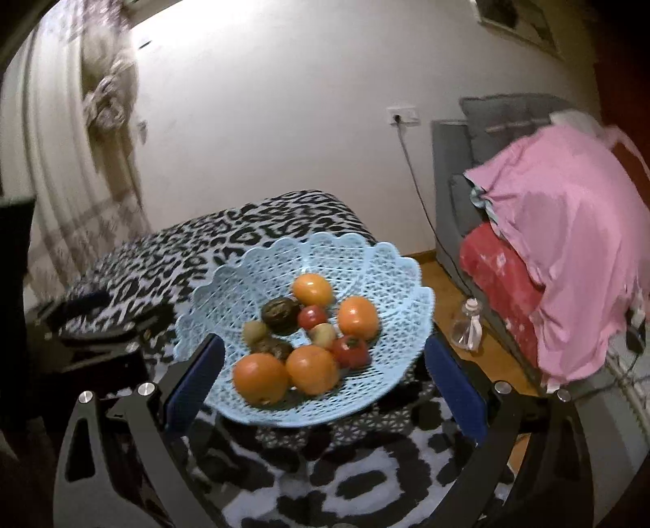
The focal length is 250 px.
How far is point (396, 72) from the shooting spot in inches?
38.69

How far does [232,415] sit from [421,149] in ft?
4.701

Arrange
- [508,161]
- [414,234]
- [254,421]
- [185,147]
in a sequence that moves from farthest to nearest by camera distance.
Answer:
1. [414,234]
2. [185,147]
3. [508,161]
4. [254,421]

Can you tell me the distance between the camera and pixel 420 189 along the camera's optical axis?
130.0 centimetres

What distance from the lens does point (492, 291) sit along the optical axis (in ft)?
2.969

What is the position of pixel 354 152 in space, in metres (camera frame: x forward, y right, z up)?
(1.189, 0.166, 0.585)

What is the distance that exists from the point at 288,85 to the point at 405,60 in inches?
25.71

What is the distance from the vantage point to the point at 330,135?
3.730 ft

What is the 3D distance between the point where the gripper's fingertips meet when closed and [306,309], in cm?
10.0

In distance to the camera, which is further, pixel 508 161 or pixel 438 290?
pixel 438 290

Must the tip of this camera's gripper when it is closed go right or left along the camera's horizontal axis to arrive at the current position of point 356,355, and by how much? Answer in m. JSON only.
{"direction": "right", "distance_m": 0.025}

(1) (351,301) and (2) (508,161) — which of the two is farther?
(2) (508,161)

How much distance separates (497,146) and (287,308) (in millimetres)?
1339

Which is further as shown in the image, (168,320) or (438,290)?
(438,290)

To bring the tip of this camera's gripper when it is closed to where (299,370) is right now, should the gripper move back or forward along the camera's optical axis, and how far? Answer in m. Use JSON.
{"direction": "forward", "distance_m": 0.035}

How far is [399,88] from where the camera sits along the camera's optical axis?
1.028m

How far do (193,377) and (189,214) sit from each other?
4.627 feet

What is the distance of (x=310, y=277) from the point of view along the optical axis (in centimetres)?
25.4

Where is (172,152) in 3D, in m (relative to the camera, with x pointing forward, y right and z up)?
(1.075, -0.813, 0.621)

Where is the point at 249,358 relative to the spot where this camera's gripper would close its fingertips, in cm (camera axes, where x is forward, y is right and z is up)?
(3.0, -5.1, -2.7)

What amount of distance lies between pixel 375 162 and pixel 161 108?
4.013ft

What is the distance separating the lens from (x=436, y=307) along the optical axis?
1175 millimetres

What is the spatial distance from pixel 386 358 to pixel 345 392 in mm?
41

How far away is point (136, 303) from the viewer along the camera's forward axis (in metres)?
0.331

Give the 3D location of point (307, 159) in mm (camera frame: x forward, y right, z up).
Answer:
(1187, -76, 545)

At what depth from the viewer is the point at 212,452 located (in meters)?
0.135

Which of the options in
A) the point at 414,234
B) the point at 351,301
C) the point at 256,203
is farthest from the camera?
the point at 414,234
